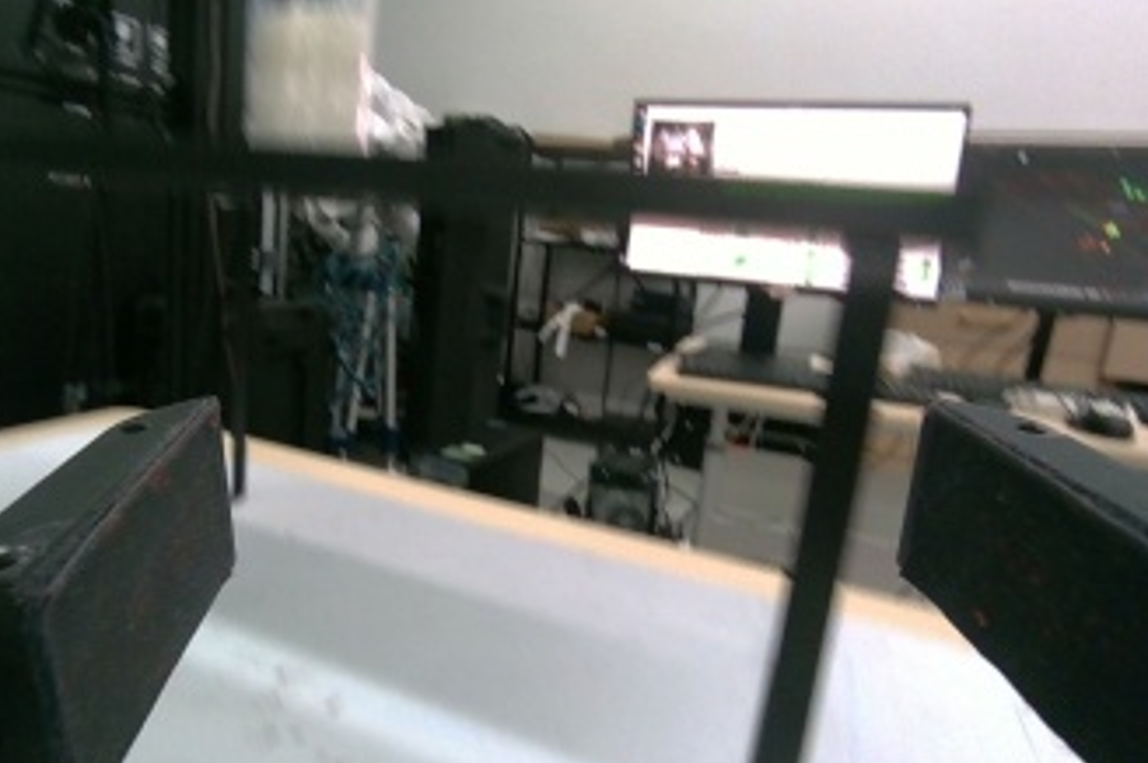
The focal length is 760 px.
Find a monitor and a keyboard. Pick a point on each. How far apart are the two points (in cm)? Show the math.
Monitor: pixel (1104, 236), depth: about 131.2 cm
Keyboard: pixel (785, 372), depth: about 137.9 cm
Difference in the image plane: about 58.2 cm
Depth difference = 137.9 - 131.2 = 6.7 cm
Straight-line distance = sqrt(difference in the image plane^2 + depth difference^2) = sqrt(58.2^2 + 6.7^2) = 58.6 cm
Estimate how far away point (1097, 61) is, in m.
2.384
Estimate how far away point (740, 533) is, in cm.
164.0
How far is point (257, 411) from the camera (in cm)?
201.9
